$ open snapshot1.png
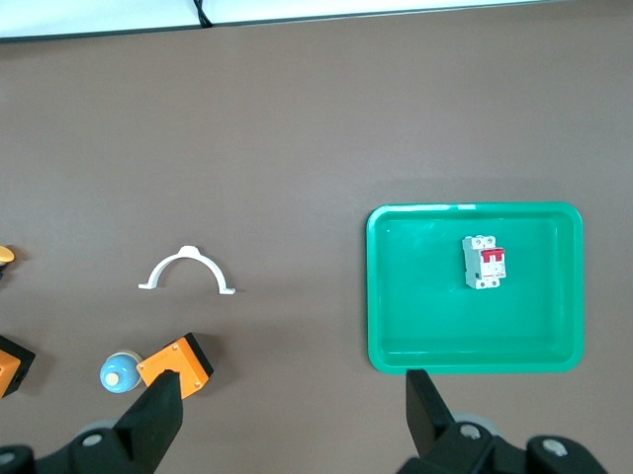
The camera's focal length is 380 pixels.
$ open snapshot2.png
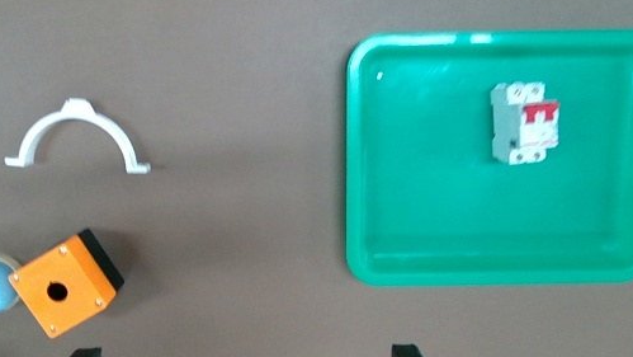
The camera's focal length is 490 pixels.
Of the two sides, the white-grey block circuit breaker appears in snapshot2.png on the right.
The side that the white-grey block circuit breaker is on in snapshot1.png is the right.
